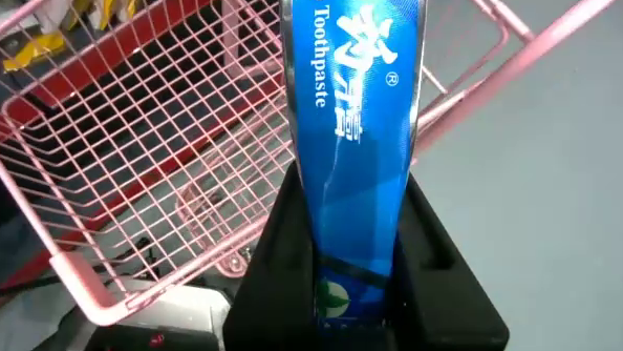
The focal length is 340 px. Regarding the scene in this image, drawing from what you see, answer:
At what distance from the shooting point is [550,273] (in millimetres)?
1044

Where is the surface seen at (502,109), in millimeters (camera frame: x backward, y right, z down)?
(-1124, 640, -218)

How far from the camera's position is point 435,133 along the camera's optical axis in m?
0.336

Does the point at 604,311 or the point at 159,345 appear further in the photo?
the point at 604,311

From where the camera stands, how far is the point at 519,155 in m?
1.101

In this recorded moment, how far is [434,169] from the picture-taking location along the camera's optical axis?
1065 mm

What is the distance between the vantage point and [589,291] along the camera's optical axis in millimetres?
1047

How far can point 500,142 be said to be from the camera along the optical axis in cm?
110.2

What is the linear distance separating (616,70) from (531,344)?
0.994 meters

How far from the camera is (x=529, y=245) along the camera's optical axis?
1.050 meters

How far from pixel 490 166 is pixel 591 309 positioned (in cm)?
54.0

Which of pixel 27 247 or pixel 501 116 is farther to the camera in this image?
pixel 501 116

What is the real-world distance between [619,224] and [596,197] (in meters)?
0.113

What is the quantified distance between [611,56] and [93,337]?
5.841 feet

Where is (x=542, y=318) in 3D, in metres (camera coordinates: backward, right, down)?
(-1.022, 0.711, 0.440)

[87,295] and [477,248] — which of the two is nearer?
[87,295]

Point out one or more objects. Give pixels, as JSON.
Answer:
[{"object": "box", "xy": [356, 136]}]

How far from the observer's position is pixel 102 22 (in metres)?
0.578
